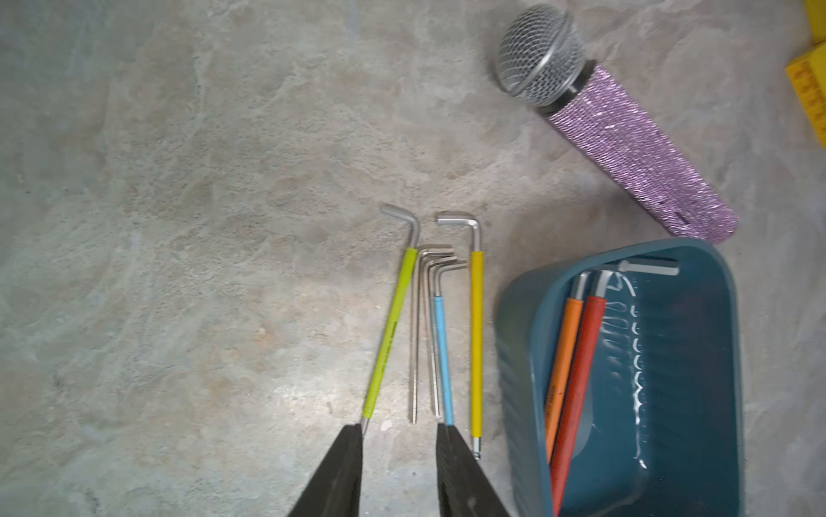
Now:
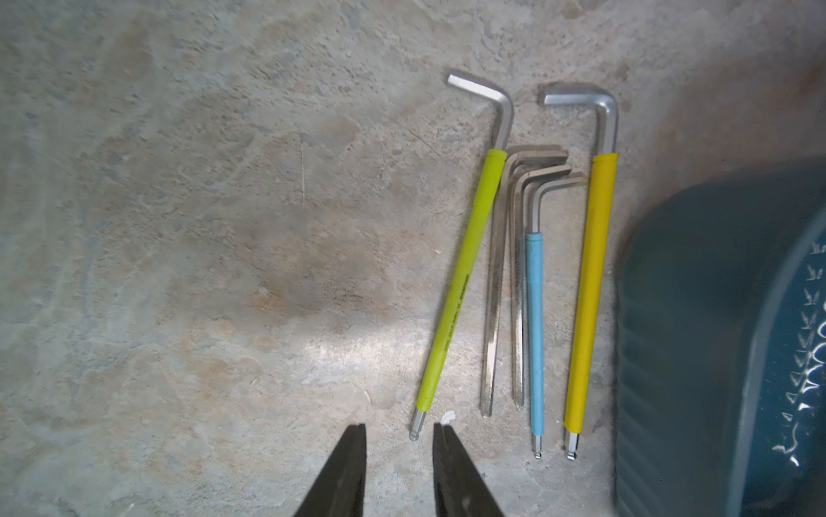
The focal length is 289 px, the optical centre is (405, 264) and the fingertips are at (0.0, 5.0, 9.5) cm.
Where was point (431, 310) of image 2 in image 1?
[373, 345]
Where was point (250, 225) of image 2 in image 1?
[258, 288]
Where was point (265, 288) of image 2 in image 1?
[263, 328]
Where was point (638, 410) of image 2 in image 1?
[512, 416]
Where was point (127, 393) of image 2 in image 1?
[157, 402]
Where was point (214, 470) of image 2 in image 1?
[210, 465]
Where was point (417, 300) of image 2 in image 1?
[364, 338]
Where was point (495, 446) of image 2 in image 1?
[422, 449]
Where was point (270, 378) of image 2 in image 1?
[260, 392]
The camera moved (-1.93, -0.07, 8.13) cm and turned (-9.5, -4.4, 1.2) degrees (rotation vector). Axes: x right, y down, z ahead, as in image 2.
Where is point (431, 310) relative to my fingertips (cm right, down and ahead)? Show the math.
Match in image 1: (373, 345)
Lens distortion: small
Corrected for the turn = (373, 345) rotated by (9.5, 4.4, -1.2) degrees = (397, 295)
Disparity in x = 397 - 431 = -34 px
Pixels from centre = 397 - 405 = -8 px
Depth = (focal length * move right - pixels from centre * move ahead) / disparity = (289 * (-1.93) - (-8) * 8.13) / (-34) = (-557.77 - (-65.04)) / (-34) = -492.73 / (-34) = 14.5 cm
Right of the camera = (x - centre x) * depth / focal length = (431 - 405) * 14.5 / 289 = 1.3 cm
Down from the camera = (y - centre y) * depth / focal length = (310 - 264) * 14.5 / 289 = 2.3 cm
From the fingertips = (right, down, depth) - fingertips = (1.3, 2.3, 14.5) - (0.0, 5.0, 9.5) = (1.3, -2.7, 5.0) cm
If I closed now, would that point be between the fingertips? no
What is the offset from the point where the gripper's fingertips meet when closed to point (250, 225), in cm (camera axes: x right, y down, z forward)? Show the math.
Match in image 1: (258, 288)
Lens distortion: small
Corrected for the turn = (258, 288) rotated by (9.5, 4.4, -1.2) degrees = (285, 243)
Disparity in x = 285 - 250 = 35 px
Pixels from centre = 285 - 405 = -120 px
Depth = (focal length * move right - pixels from centre * move ahead) / disparity = (289 * (-1.93) - (-120) * 8.13) / 35 = (-557.77 - (-975.6)) / 35 = 417.83 / 35 = 11.9 cm
Right of the camera = (x - centre x) * depth / focal length = (250 - 405) * 11.9 / 289 = -6.4 cm
Down from the camera = (y - centre y) * depth / focal length = (225 - 264) * 11.9 / 289 = -1.6 cm
From the fingertips = (right, down, depth) - fingertips = (-6.4, -1.6, 11.9) - (0.0, 5.0, 9.5) = (-6.4, -6.6, 2.4) cm
If I closed now, would that point be between the fingertips? no
